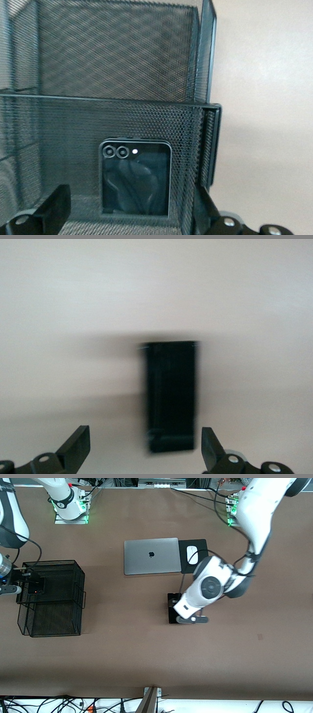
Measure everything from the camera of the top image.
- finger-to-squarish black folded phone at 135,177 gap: 4.9 centimeters
